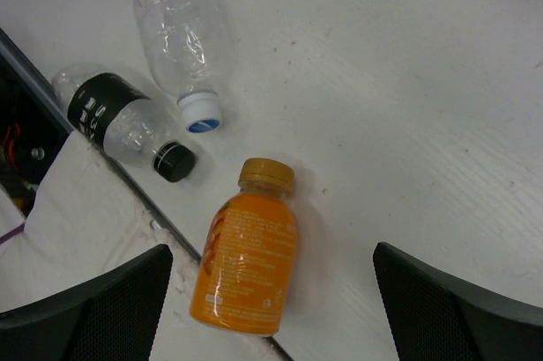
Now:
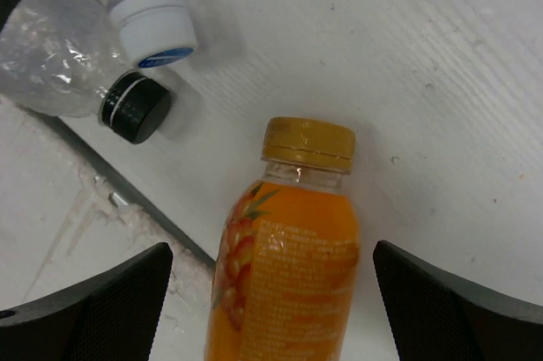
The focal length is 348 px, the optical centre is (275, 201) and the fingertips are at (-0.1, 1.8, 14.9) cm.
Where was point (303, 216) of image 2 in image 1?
[253, 206]
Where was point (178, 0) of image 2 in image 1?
[213, 97]
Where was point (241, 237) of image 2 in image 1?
[217, 220]
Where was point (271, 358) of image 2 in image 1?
[226, 290]
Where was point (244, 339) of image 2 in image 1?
[211, 279]
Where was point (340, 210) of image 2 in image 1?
[278, 208]
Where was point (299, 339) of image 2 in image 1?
[244, 278]
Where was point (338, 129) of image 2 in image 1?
[283, 165]
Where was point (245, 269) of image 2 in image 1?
[217, 237]
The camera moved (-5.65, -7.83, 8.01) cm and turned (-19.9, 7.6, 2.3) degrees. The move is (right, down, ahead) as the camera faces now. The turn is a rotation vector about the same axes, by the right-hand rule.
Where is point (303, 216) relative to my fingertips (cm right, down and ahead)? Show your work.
Same point in image 1: (253, 206)
Lens distortion: small
Corrected for the turn = (253, 206) rotated by (19.9, -7.6, -2.3) degrees = (201, 81)
Shift in y = 81 - 216 = -135 px
Pixels from centre = 81 - 201 = -120 px
Depth = (focal length * move down - pixels from centre * move ahead) / shift = (348 * (-7.83) - (-120) * 8.01) / (-135) = (-2724.84 - (-961.2)) / (-135) = -1763.64 / (-135) = 13.1 cm
Right of the camera = (x - centre x) * depth / focal length = (303 - 275) * 13.1 / 348 = 1.1 cm
Down from the camera = (y - centre y) * depth / focal length = (216 - 201) * 13.1 / 348 = 0.6 cm
From the fingertips = (right, down, depth) - fingertips = (1.1, 0.6, 13.1) - (-0.1, 1.8, 14.9) = (1.2, -1.2, -1.8) cm
If I closed now, would that point be between the fingertips? no
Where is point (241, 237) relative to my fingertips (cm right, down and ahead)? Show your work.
Same point in image 1: (217, 220)
Lens distortion: small
Corrected for the turn = (217, 220) rotated by (19.9, -7.6, -2.3) degrees = (162, 98)
Shift in y = 98 - 237 = -139 px
Pixels from centre = 98 - 201 = -103 px
Depth = (focal length * move down - pixels from centre * move ahead) / shift = (348 * (-7.83) - (-103) * 8.01) / (-139) = (-2724.84 - (-825.03)) / (-139) = -1899.81 / (-139) = 13.7 cm
Right of the camera = (x - centre x) * depth / focal length = (241 - 275) * 13.7 / 348 = -1.3 cm
Down from the camera = (y - centre y) * depth / focal length = (237 - 201) * 13.7 / 348 = 1.4 cm
From the fingertips = (right, down, depth) - fingertips = (-1.3, 1.4, 13.7) - (-0.1, 1.8, 14.9) = (-1.2, -0.4, -1.2) cm
If I closed now, would that point be between the fingertips? maybe
